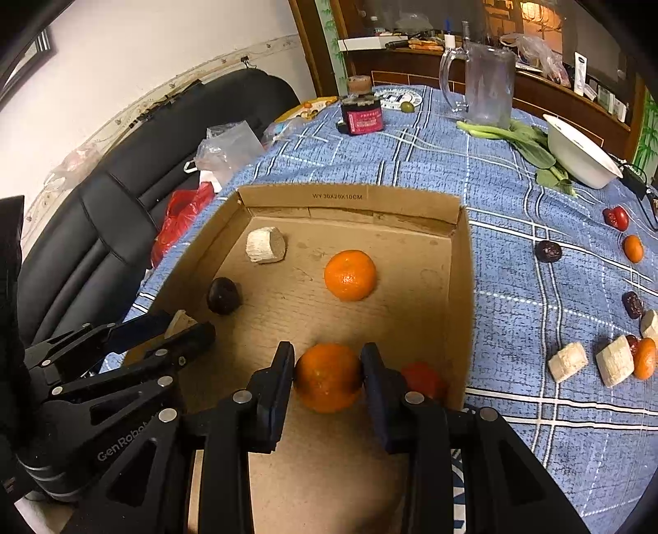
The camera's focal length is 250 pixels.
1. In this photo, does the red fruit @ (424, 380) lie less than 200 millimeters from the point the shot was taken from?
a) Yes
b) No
a
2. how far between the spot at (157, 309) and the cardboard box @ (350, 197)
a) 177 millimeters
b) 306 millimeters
a
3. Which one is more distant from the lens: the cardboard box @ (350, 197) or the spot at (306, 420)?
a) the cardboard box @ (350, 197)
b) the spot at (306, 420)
a
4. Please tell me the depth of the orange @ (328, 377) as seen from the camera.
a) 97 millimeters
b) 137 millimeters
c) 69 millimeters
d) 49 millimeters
a
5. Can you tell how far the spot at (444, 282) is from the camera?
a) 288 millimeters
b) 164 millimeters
b
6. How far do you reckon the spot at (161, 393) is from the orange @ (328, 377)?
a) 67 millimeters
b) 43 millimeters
a
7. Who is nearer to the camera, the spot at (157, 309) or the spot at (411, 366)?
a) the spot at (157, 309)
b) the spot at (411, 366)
b
